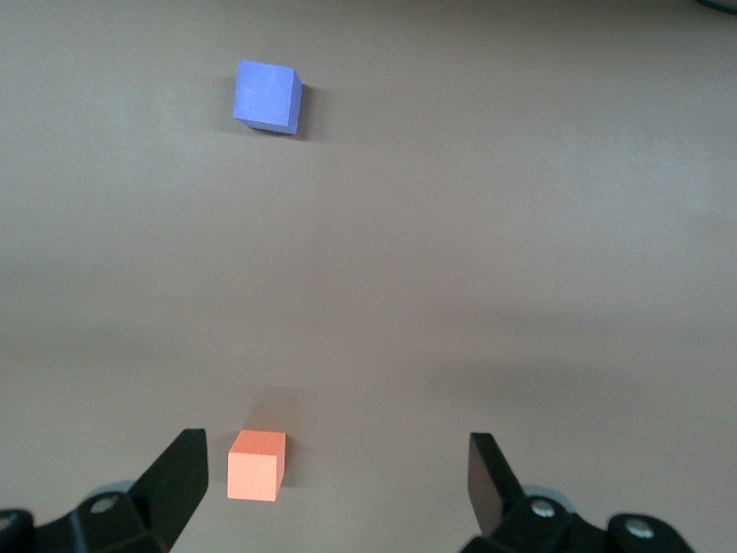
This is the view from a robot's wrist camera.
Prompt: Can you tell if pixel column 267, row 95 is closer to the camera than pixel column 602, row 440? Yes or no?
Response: Yes.

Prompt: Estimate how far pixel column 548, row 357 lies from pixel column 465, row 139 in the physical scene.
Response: Around 30.2 cm.

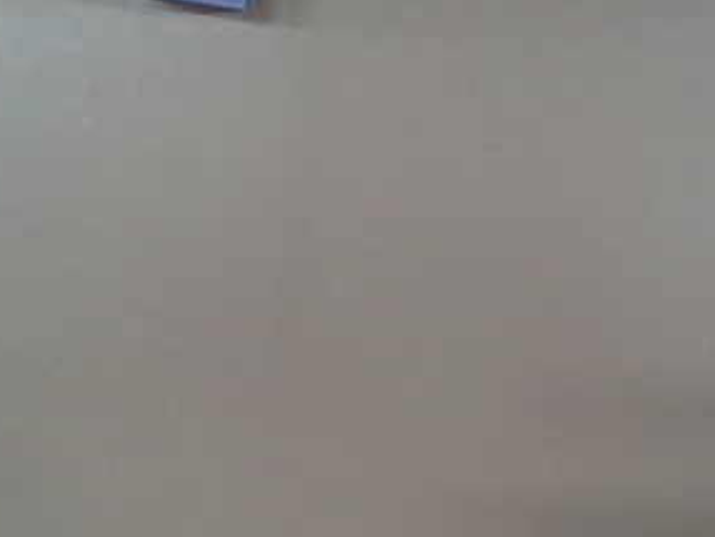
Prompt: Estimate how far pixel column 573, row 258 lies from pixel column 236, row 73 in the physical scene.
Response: Around 21.9 cm.

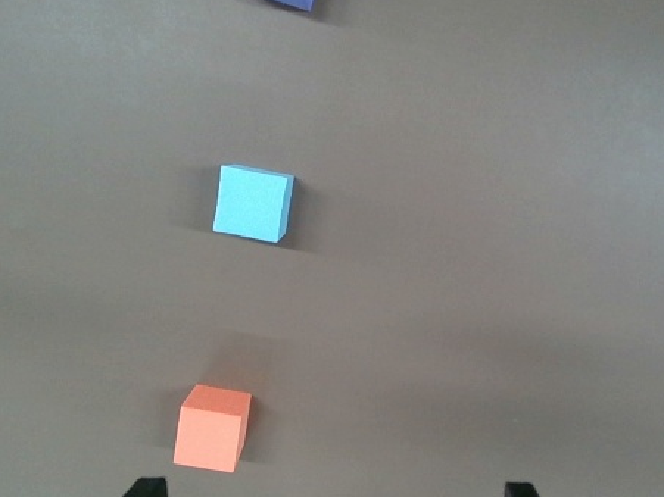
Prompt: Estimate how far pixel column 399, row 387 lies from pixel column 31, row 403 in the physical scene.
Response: Around 39.4 cm.

